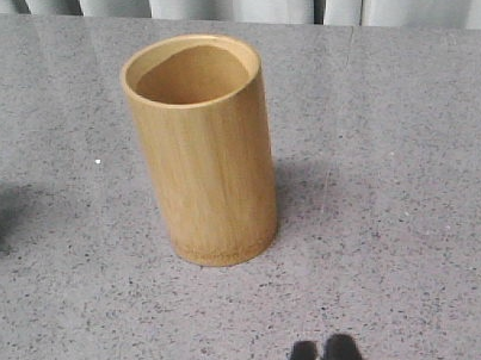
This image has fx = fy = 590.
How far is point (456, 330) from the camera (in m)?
0.35
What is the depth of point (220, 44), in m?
0.36
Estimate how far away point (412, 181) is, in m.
0.45
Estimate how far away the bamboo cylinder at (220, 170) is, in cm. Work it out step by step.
Actual size: about 14.7 cm
Edge pixels: (179, 35), (248, 259)
Apparent size = sqrt((248 - 179)^2 + (259 - 35)^2) = 234 px
Distance = focal length * actual size / apparent size = 590 * 14.7 / 234 = 37.1 cm
